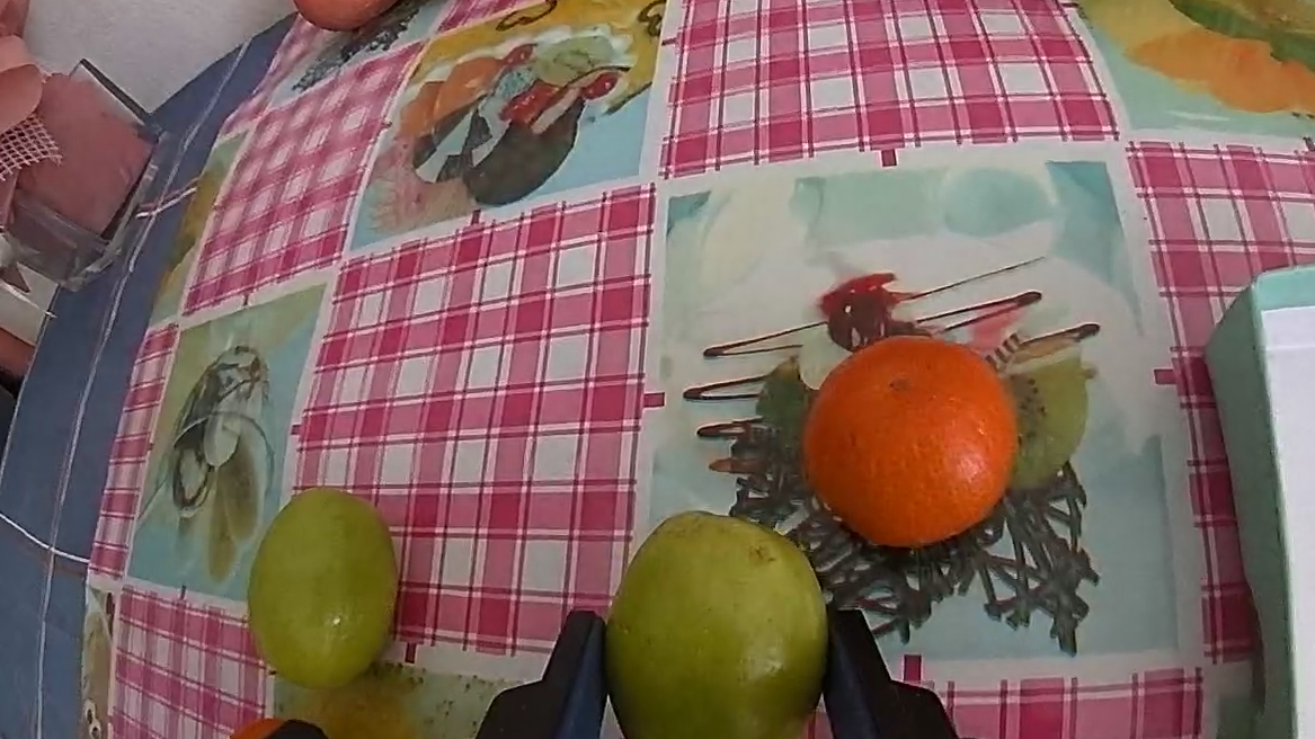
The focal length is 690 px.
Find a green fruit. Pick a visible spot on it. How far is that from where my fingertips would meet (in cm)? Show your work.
Where the fingertips would meet: pixel (713, 643), depth ≈ 12.9 cm
Green fruit: pixel (713, 652), depth ≈ 9.8 cm
Forward = object depth - fingertip depth = 9.8 - 12.9 = -3.1 cm
Right of the fingertips ≈ 0.0 cm
Down from the fingertips ≈ -0.7 cm
Distance = sqrt(forward^2 + right^2 + down^2) = sqrt((-3.1)^2 + 0.0^2 + (-0.7)^2) = 3.2 cm
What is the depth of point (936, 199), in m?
0.153
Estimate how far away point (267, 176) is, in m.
0.260
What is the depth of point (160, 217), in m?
0.313
